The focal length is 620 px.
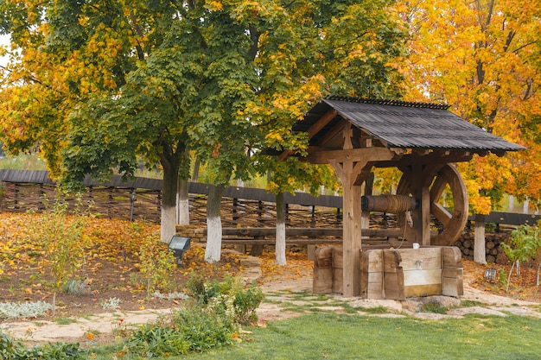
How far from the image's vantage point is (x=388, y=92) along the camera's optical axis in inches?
512

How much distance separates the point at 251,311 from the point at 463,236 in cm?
1319

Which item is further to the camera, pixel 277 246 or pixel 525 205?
pixel 525 205

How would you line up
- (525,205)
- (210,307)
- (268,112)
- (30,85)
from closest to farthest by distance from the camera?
(210,307), (268,112), (30,85), (525,205)

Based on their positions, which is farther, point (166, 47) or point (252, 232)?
point (252, 232)

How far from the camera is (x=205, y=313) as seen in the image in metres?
7.45

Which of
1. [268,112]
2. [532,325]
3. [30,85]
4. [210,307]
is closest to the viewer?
[210,307]

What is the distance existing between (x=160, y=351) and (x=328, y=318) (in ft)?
10.7

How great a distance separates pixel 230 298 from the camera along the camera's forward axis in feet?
25.7

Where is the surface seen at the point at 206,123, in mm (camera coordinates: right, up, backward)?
(-1150, 1033, -11289)

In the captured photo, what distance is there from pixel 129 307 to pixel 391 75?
6.79 meters

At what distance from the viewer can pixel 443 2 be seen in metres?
14.9

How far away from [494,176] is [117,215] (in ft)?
38.8

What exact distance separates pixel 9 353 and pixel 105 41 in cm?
843

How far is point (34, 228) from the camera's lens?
10.4m

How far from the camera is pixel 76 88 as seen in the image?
12828 millimetres

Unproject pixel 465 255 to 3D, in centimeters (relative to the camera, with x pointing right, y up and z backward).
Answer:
(613, -236, -1961)

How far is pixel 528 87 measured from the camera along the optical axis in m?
17.2

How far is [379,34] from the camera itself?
12086 millimetres

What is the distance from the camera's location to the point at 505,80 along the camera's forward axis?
16453 mm

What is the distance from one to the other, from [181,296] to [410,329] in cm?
360

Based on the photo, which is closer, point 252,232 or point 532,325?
point 532,325

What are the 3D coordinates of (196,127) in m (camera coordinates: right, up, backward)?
(-1.40, 1.00, -11.80)
